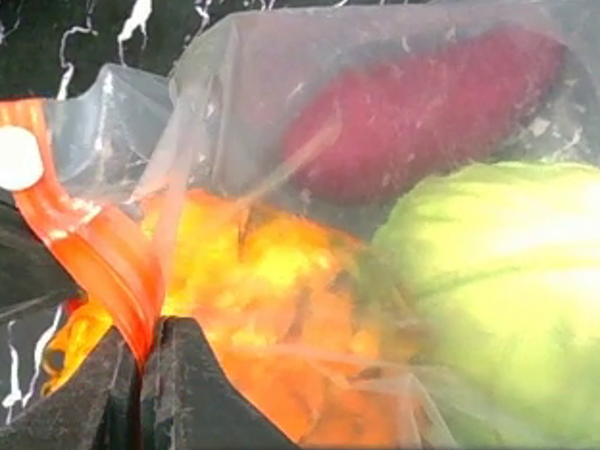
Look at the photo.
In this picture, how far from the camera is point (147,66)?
roughly 40.8 cm
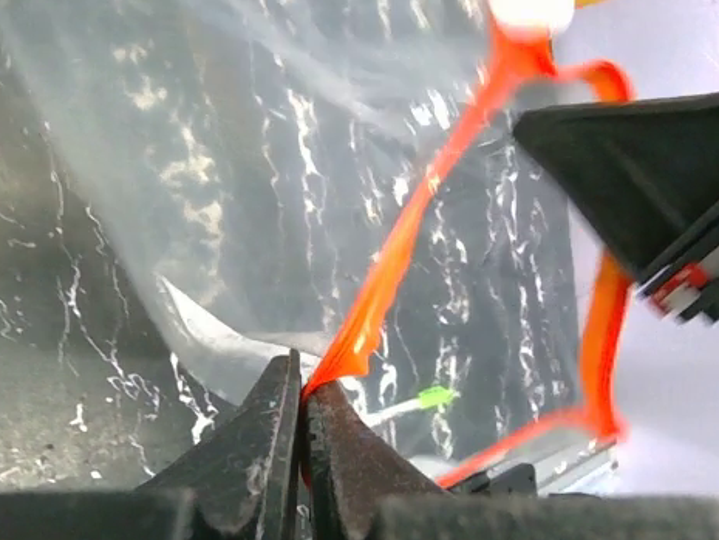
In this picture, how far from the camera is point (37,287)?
roughly 35.2 cm
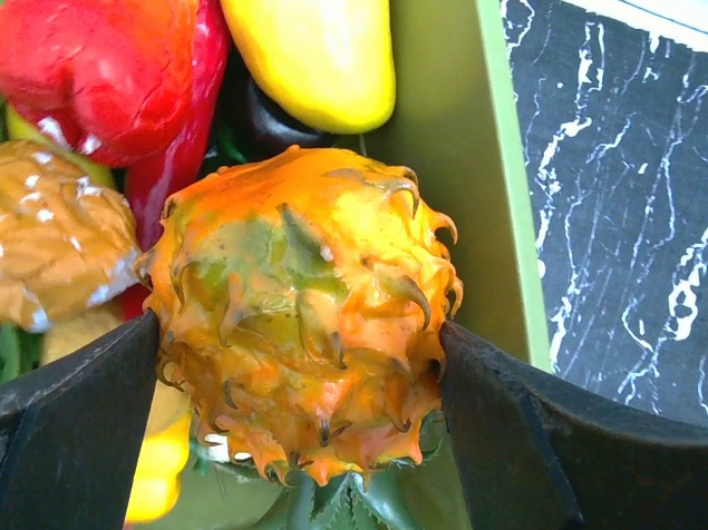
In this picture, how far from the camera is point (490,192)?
roughly 15.4 cm
